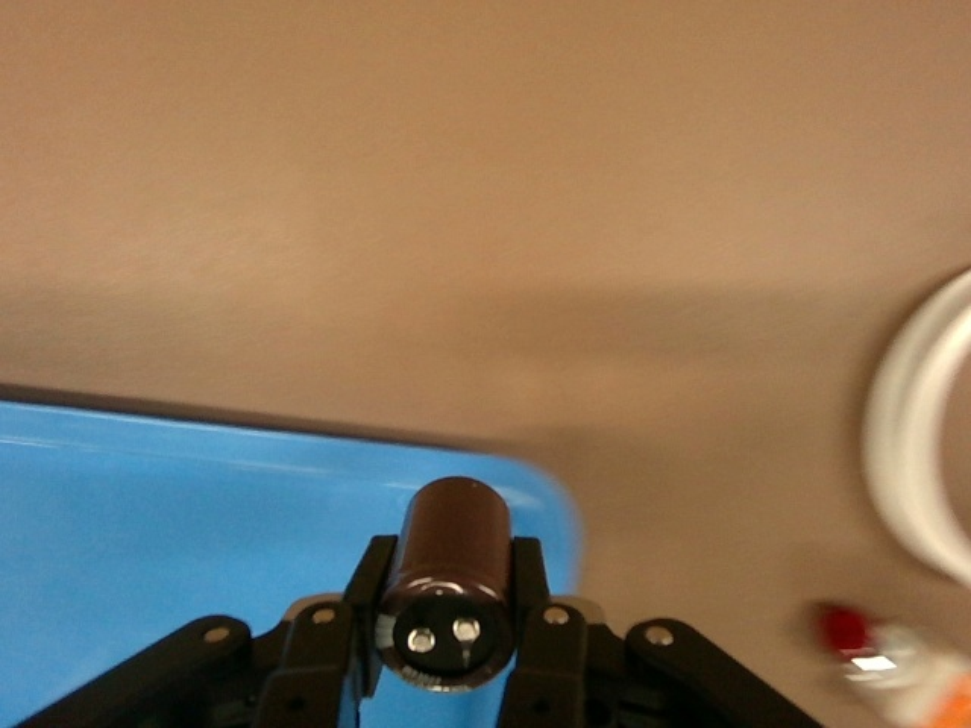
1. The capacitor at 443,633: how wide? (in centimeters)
2.5 centimeters.
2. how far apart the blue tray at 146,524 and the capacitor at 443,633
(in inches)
7.4 inches.
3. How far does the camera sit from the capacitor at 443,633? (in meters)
0.121 meters.
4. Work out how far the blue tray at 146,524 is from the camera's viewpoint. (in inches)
9.8 inches.
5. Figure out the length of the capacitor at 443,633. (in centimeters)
5.2 centimeters.
